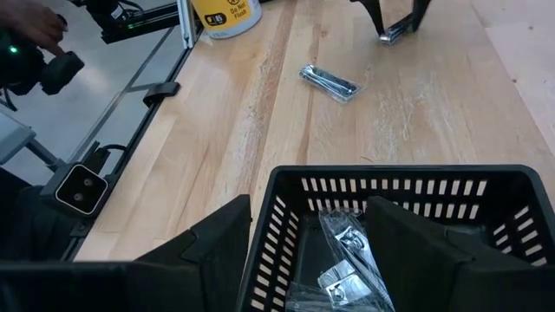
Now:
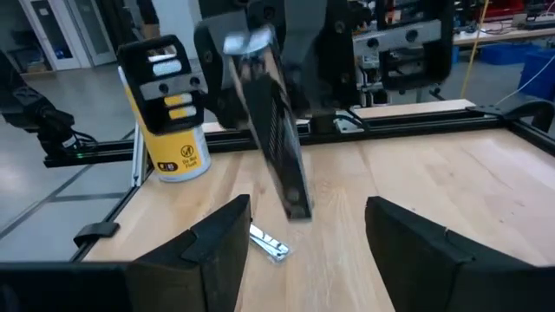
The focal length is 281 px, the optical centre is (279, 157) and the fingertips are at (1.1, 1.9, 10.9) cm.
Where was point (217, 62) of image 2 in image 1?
out of view
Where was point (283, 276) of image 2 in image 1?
[351, 114]
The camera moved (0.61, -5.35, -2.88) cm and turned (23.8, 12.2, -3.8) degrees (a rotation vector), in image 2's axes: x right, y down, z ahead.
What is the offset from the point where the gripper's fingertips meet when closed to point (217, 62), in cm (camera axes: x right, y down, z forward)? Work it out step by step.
In image 1: out of view, so can't triangulate
Depth by eye: about 14.3 cm
Right of the camera = (x - centre x) * depth / focal length = (217 - 279) * 14.3 / 281 = -3.2 cm
Down from the camera = (y - centre y) * depth / focal length = (62 - 157) * 14.3 / 281 = -4.8 cm
From the fingertips = (right, down, depth) - fingertips = (-3.2, -4.8, 14.3) - (1.1, 1.9, 10.9) = (-4.3, -6.7, 3.4) cm
Between the fingers? no
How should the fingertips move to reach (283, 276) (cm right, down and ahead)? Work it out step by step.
In image 1: (351, 114)
Lens distortion: small
Corrected for the turn = (351, 114) rotated by (-23.8, -12.2, 3.8) degrees = (289, 236)
Disparity in y = 236 - 276 = -40 px
Pixels from centre = 236 - 157 = 79 px
Depth = (focal length * move down - pixels from centre * move ahead) / disparity = (281 * (-5.35) - 79 * (-2.88)) / (-40) = (-1503.35 - (-227.52)) / (-40) = -1275.83 / (-40) = 31.9 cm
Right of the camera = (x - centre x) * depth / focal length = (283 - 279) * 31.9 / 281 = 0.5 cm
Down from the camera = (y - centre y) * depth / focal length = (276 - 157) * 31.9 / 281 = 13.5 cm
From the fingertips = (right, down, depth) - fingertips = (0.5, 13.5, 31.9) - (1.1, 1.9, 10.9) = (-0.6, 11.6, 21.0) cm
Between the fingers? no
